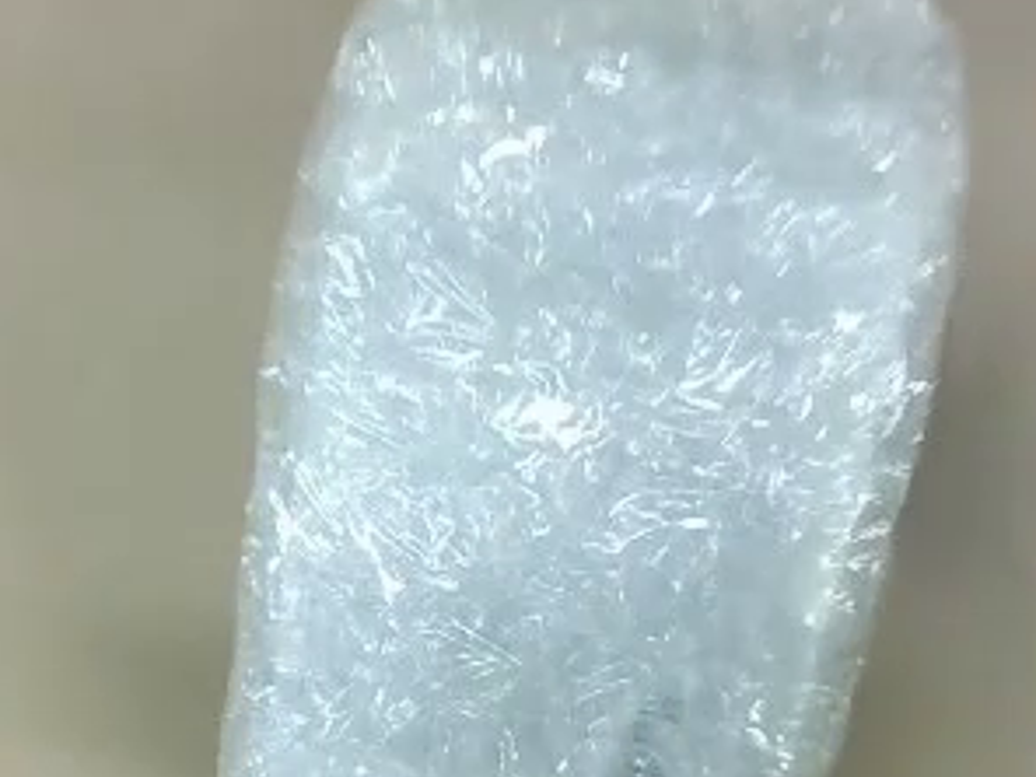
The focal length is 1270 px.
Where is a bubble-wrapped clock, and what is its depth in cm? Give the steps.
Location: (586, 561)
Opposite edges: (257, 474), (875, 594)
Size in pixels = √((875 − 257)² + (594 − 474)²) = 630 px
Physical size ≈ 5.2 cm
Depth = focal length × physical size ÷ size in pixels = 1270 × 5.2 ÷ 630 = 10.5 cm
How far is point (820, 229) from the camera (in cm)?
8.6
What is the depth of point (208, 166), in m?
0.17
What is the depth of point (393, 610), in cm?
10.2
